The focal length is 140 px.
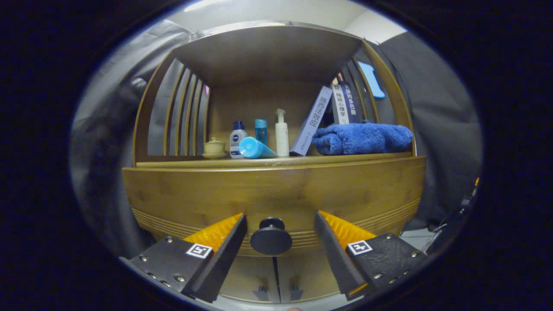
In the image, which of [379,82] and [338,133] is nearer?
[338,133]

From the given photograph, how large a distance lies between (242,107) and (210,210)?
0.475m

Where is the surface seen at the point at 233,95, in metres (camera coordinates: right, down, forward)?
(-0.193, -0.315, 0.506)

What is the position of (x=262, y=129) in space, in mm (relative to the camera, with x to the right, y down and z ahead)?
(-56, -116, 436)

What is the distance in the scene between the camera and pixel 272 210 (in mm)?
165

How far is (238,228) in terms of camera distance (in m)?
0.117

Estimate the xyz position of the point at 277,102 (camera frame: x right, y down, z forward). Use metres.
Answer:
(-0.012, -0.265, 0.513)

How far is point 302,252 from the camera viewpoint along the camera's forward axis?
0.163 meters

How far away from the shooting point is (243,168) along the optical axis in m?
0.167

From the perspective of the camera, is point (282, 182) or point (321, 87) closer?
point (282, 182)

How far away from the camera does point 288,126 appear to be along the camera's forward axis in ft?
1.691

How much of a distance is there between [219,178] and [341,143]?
0.174 meters

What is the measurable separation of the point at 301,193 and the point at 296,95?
1.623 feet

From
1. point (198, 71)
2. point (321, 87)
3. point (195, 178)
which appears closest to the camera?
point (195, 178)

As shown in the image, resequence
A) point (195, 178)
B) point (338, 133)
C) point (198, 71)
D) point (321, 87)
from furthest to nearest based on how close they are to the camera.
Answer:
point (321, 87)
point (198, 71)
point (338, 133)
point (195, 178)

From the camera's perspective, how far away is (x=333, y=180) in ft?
0.548

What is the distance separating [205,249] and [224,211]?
10.1 centimetres

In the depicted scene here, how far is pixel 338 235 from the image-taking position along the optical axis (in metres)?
0.096

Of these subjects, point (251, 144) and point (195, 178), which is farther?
point (251, 144)

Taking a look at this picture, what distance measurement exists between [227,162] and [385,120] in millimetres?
801

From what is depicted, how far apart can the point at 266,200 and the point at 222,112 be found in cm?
49.3

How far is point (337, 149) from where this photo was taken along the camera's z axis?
0.196 meters

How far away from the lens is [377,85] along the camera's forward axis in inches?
22.44
